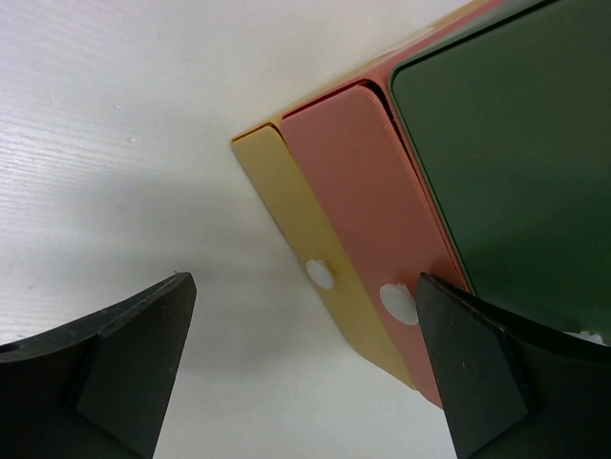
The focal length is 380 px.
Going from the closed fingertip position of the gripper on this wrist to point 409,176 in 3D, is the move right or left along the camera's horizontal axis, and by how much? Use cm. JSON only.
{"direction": "right", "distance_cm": 3.4}

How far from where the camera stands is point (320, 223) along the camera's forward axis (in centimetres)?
19.4

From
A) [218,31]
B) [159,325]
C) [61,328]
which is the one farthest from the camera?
[218,31]

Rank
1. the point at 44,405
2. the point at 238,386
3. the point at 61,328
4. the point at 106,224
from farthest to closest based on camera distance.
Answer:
the point at 238,386
the point at 106,224
the point at 61,328
the point at 44,405

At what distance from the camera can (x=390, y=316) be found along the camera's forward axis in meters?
0.192

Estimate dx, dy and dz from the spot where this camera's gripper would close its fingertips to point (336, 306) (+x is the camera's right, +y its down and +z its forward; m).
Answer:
(0.023, 0.033, 0.108)

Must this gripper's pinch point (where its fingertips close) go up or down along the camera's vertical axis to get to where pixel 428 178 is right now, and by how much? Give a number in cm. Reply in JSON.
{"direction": "up", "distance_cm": 3.6}

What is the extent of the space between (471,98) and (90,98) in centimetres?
19.1

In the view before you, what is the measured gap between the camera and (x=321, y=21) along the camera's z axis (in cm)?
26.0

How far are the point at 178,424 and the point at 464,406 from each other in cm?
19.3

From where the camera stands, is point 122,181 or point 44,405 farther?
point 122,181

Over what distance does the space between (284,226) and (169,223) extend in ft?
0.230

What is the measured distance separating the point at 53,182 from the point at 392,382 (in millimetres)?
285

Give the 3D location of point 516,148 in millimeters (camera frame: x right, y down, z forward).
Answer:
(50, -19, 88)

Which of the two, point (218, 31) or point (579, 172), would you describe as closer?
point (579, 172)

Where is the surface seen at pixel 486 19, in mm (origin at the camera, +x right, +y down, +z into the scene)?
(39, -44, 78)

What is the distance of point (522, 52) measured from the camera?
7.5 cm

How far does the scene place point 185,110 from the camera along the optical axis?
0.727ft

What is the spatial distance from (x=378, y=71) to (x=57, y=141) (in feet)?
0.558

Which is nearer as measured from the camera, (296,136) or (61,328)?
(61,328)

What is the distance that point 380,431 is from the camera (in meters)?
0.314

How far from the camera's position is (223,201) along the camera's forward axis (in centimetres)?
23.7

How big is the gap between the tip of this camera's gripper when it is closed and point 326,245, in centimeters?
6.0

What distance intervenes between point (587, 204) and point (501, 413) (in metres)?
0.050

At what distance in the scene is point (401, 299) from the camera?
16.6 centimetres

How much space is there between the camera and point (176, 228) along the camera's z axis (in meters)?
0.224

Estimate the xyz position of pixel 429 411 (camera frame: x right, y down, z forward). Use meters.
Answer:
(0.116, 0.168, 0.341)
